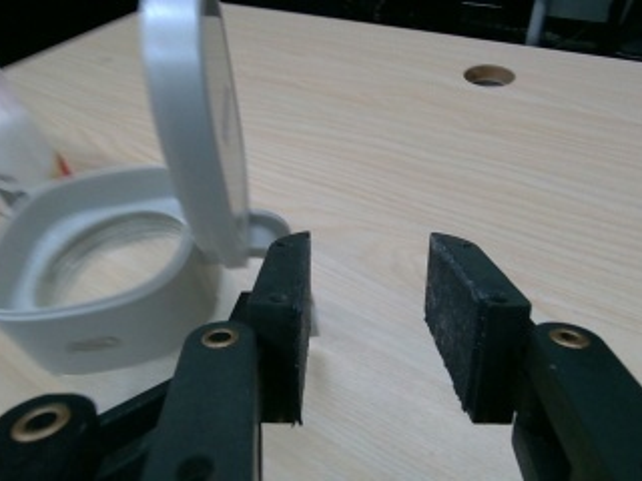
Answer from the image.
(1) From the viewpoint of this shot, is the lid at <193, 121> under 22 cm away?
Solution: Yep
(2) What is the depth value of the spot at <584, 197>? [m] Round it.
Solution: About 0.29 m.
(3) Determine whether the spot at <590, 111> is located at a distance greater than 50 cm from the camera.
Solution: Nope
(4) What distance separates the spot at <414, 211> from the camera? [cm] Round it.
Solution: It's roughly 30 cm from the lens.
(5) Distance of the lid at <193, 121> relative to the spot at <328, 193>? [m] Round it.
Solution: Roughly 0.22 m in a straight line.
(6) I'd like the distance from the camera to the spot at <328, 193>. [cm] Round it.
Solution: 32 cm from the camera.
